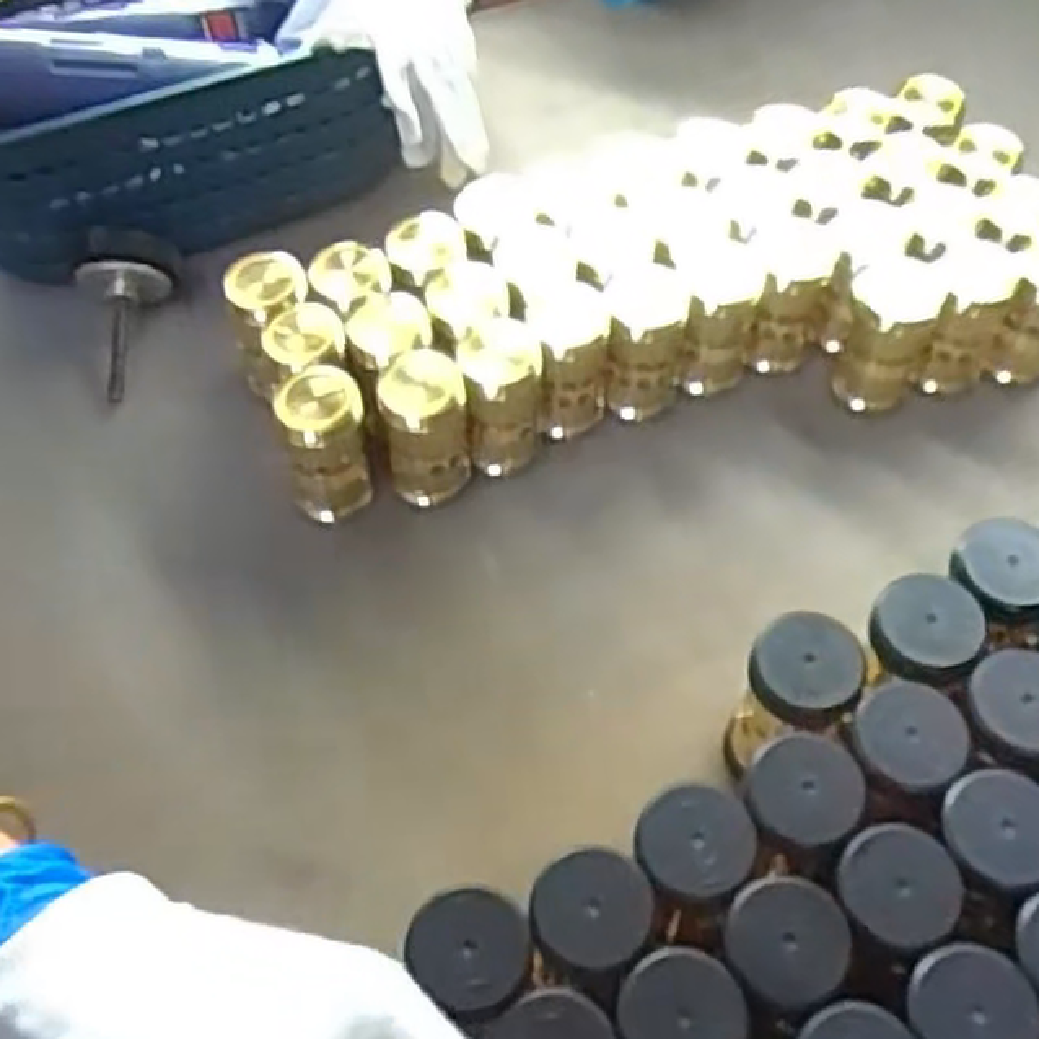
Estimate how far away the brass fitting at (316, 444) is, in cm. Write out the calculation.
Opposite edges: (307, 367), (349, 518)
True size ≈ 6.0 cm
Apparent size = sqrt((349 - 307)^2 + (518 - 367)^2) = 157 px
Focal length ≈ 1290 px
Depth = focal length * true size / apparent size = 1290 * 6.0 / 157 = 49.3 cm
